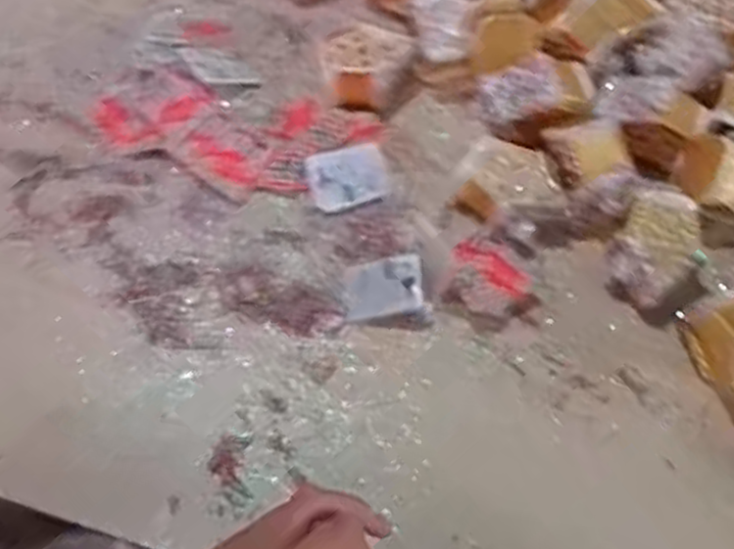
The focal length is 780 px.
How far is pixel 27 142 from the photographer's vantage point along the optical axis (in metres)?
0.669

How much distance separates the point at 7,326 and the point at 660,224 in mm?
494

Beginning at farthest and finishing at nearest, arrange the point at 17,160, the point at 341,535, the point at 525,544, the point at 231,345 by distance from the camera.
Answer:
the point at 17,160 → the point at 231,345 → the point at 525,544 → the point at 341,535

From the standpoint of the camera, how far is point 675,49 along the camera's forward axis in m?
0.621

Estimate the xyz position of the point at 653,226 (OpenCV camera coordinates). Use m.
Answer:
(0.211, -0.035, 0.574)

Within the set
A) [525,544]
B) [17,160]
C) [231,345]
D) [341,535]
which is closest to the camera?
[341,535]

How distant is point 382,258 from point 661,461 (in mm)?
245

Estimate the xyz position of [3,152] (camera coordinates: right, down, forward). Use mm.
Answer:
(-304, -102, 665)

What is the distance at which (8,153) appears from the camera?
665mm

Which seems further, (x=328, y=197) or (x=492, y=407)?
(x=328, y=197)

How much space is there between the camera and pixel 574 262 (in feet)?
1.993

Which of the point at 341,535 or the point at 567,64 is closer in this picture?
the point at 341,535

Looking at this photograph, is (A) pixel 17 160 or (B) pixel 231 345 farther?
(A) pixel 17 160

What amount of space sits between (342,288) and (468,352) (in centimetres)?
10.7

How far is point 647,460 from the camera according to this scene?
1.748ft

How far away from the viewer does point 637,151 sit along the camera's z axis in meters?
0.633

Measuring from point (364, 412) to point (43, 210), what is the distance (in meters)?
0.308

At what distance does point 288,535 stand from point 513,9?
469mm

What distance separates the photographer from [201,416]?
557mm

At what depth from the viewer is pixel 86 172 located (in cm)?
64.8

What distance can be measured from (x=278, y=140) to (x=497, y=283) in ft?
0.711

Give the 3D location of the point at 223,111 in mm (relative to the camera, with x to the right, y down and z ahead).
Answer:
(-118, -135, 651)

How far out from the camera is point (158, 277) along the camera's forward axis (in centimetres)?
60.6
